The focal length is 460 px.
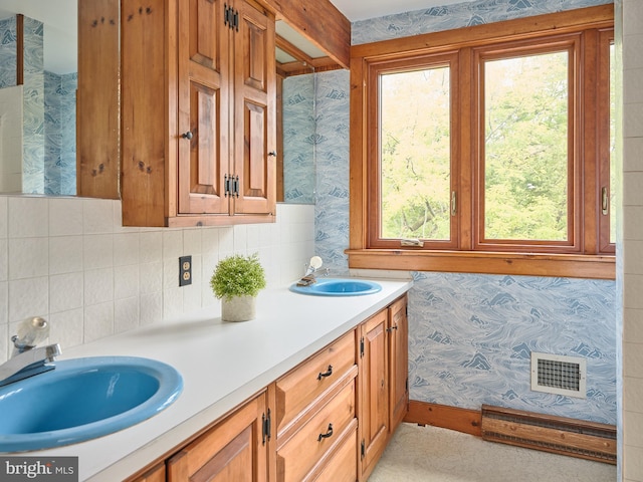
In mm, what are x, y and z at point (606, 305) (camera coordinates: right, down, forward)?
(1492, 340, 2414)

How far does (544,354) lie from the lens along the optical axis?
2541 mm

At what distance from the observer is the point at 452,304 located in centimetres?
272

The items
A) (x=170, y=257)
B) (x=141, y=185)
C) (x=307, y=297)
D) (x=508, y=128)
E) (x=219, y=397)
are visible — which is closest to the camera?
(x=219, y=397)

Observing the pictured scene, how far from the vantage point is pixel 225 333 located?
1.55 metres

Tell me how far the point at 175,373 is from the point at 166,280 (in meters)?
0.71

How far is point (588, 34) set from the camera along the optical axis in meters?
2.44

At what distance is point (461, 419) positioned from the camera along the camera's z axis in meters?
2.71

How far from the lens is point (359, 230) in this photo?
2.95 m

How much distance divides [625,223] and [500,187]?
1.29m

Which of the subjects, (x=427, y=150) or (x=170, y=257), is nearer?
(x=170, y=257)

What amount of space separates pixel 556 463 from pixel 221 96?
2384 millimetres

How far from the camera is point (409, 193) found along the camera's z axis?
9.48 feet

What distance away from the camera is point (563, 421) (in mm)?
2486

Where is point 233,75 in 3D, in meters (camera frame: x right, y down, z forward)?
(-0.33, -0.62, 1.74)

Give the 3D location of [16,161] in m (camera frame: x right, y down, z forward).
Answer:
(-0.84, -0.22, 1.27)

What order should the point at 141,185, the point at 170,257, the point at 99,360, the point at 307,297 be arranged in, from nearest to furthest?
the point at 99,360 → the point at 141,185 → the point at 170,257 → the point at 307,297

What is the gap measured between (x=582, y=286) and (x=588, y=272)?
8cm

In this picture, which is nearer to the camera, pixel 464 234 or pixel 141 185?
pixel 141 185

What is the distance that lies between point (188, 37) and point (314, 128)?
1587 mm

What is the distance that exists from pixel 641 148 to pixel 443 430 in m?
1.96

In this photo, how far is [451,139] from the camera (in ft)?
9.05

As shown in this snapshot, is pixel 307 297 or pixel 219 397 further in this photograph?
pixel 307 297
